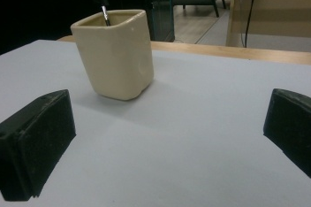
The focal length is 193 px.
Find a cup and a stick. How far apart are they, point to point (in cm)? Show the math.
Cup: pixel (115, 52), depth ≈ 22.9 cm
Stick: pixel (105, 15), depth ≈ 27.9 cm
Offset in the image plane ≈ 7.1 cm
Depth offset = 27.9 − 22.9 = 5.0 cm
Straight-line distance = √(offset in the image plane² + depth offset²) = √(7.1² + 5.0²) = 8.7 cm
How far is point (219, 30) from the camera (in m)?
2.493
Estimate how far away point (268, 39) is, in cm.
151.7
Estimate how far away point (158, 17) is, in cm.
171.2
